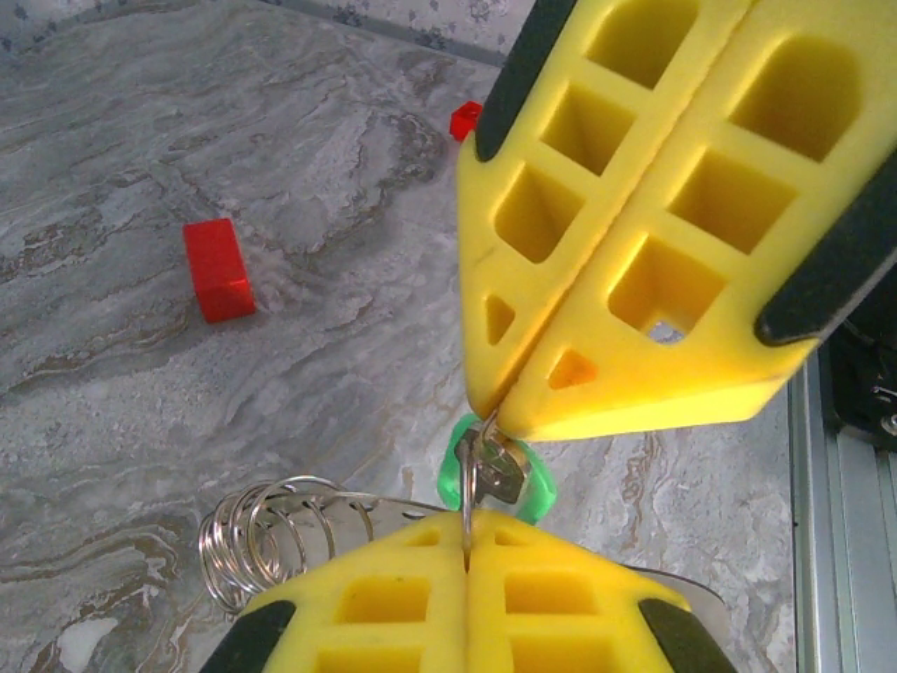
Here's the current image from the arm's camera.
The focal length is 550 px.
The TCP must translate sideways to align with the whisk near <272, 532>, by 9 cm left.
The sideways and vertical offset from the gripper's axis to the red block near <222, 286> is 14 cm left and 4 cm down.
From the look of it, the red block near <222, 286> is 32 cm from the camera.
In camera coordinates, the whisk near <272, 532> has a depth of 27 cm.
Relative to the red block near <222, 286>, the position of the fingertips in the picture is lower.
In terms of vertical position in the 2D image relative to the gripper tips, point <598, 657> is further down.
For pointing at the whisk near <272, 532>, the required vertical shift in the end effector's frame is down.
